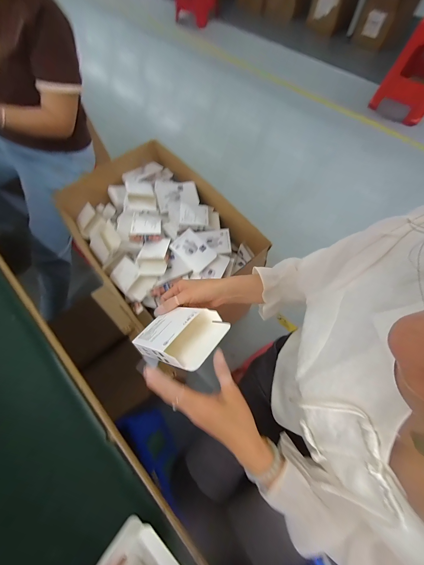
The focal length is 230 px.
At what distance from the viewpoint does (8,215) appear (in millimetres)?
1013

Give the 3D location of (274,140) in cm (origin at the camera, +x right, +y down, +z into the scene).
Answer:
(46.9, -106.8, 170.6)

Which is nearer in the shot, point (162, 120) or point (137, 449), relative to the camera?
point (137, 449)

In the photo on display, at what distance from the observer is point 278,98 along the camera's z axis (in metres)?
1.577

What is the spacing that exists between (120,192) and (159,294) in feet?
1.431

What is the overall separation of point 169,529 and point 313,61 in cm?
277.3

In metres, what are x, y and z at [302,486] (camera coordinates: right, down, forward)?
(0.107, 0.243, 0.270)

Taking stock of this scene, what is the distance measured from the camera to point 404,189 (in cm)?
153.2

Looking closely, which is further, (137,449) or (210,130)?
(210,130)

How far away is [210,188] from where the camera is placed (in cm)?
72.6

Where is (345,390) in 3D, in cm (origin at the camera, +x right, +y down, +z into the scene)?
(13.6, 11.1, 23.2)

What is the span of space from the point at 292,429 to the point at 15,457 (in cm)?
48.2

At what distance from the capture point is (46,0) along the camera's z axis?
1.857ft

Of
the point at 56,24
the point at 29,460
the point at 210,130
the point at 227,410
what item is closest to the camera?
the point at 227,410

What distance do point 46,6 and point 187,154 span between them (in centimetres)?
169.5

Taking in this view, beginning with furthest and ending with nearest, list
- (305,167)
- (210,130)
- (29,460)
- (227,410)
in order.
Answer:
(210,130) > (305,167) > (29,460) > (227,410)

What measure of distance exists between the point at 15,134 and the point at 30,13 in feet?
0.937

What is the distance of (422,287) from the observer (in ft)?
0.589

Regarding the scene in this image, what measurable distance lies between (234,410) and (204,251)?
18.63 inches

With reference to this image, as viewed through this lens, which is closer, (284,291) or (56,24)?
(284,291)

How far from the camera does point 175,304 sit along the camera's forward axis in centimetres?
38.3

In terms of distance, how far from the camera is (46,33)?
594mm

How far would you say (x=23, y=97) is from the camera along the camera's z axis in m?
0.640
